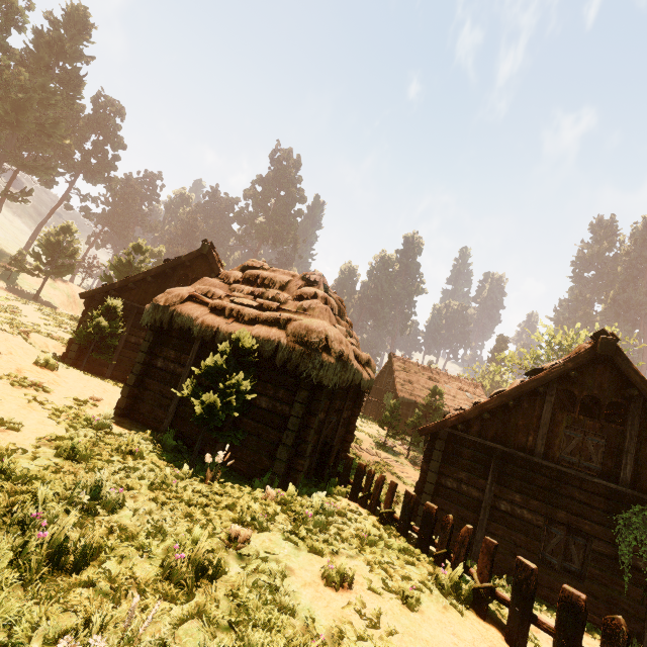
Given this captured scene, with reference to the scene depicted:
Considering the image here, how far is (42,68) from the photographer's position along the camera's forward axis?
1522 inches

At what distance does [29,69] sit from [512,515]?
64131 mm

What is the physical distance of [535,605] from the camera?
866 centimetres

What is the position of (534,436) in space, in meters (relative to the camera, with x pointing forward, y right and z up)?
(10.53, 6.86, -3.67)

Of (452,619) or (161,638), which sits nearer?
(161,638)

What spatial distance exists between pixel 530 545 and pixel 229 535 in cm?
952

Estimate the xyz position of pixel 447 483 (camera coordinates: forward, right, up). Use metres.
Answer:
(10.95, 4.19, -5.42)

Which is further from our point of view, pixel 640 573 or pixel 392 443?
pixel 392 443

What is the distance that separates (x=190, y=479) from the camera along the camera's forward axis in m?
6.76

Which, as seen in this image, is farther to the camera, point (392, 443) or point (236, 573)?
point (392, 443)

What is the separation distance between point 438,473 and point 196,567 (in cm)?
930

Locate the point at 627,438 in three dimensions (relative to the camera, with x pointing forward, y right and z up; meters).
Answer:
(9.43, 8.86, -3.34)

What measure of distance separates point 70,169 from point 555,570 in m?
67.7

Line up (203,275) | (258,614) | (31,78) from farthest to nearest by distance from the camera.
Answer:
(31,78) > (203,275) > (258,614)

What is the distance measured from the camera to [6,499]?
413 centimetres

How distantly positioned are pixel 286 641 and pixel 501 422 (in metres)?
10.1

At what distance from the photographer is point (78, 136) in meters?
49.8

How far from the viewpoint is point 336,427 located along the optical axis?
11945 millimetres

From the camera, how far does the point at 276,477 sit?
8.00 metres

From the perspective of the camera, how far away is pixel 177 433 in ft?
31.6

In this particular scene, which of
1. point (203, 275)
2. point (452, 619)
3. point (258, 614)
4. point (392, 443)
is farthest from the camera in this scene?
point (392, 443)

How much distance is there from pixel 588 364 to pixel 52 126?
190 feet

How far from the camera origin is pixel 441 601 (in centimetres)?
497
